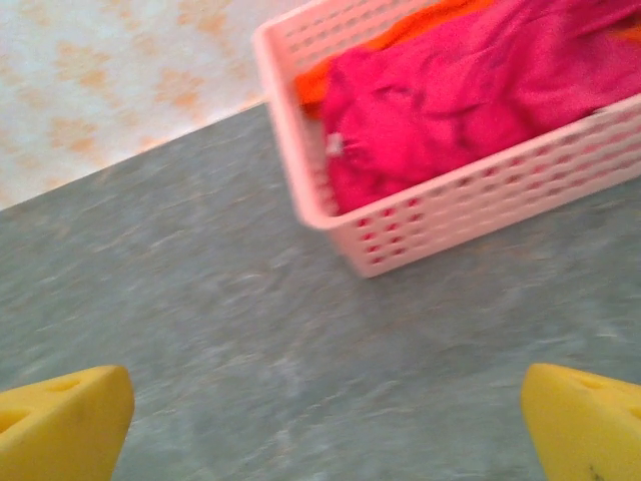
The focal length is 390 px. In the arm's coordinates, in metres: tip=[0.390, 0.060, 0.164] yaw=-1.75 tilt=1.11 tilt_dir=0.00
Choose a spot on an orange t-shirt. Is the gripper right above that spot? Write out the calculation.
Orange t-shirt: pixel (401, 35)
Going straight down, the gripper lands at: (417, 458)
Error right in the picture ≈ 0.038 m (measured parallel to the ground, though from here the point appears left of the landing spot)
Error up in the picture ≈ 0.341 m
Picture right, in the arm's axes = (cos(yaw), sin(yaw)) = (cos(-1.75), sin(-1.75)) = (-0.178, -0.984)
Picture up, in the arm's axes = (-sin(yaw), cos(yaw)) = (0.984, -0.178)
Move = error right × picture right + error up × picture up = 0.038 × (-0.178, -0.984) + 0.341 × (0.984, -0.178) = (0.329, -0.098) m
Goal = tip + move = (0.390, 0.060) + (0.329, -0.098) = (0.719, -0.038) m
Distance to move = √(0.329² + (-0.098)²) = 0.343 m
Lined up (within 0.02 m)? 0.343 ≥ 0.02, so no
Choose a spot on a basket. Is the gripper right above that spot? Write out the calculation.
Basket: pixel (481, 200)
Going straight down, the gripper lands at: (417, 458)
Error right in the picture ≈ 0.060 m
Error up in the picture ≈ 0.122 m
Picture right, in the arm's axes = (cos(yaw), sin(yaw)) = (cos(-1.75), sin(-1.75)) = (-0.178, -0.984)
Picture up, in the arm's axes = (-sin(yaw), cos(yaw)) = (0.984, -0.178)
Move = error right × picture right + error up × picture up = 0.060 × (-0.178, -0.984) + 0.122 × (0.984, -0.178) = (0.109, -0.081) m
Goal = tip + move = (0.390, 0.060) + (0.109, -0.081) = (0.499, -0.021) m
Distance to move = √(0.109² + (-0.081)²) = 0.136 m
Lined up (within 0.02 m)? 0.136 ≥ 0.02, so no
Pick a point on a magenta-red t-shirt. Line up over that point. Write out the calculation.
Magenta-red t-shirt: pixel (451, 100)
Going straight down, the gripper lands at: (417, 458)
Error right in the picture ≈ 0.060 m
Error up in the picture ≈ 0.204 m
Picture right, in the arm's axes = (cos(yaw), sin(yaw)) = (cos(-1.75), sin(-1.75)) = (-0.178, -0.984)
Picture up, in the arm's axes = (-sin(yaw), cos(yaw)) = (0.984, -0.178)
Move = error right × picture right + error up × picture up = 0.060 × (-0.178, -0.984) + 0.204 × (0.984, -0.178) = (0.190, -0.095) m
Goal = tip + move = (0.390, 0.060) + (0.190, -0.095) = (0.580, -0.035) m
Distance to move = √(0.190² + (-0.095)²) = 0.212 m
Already lined up (within 0.02 m)? 0.212 ≥ 0.02, so no
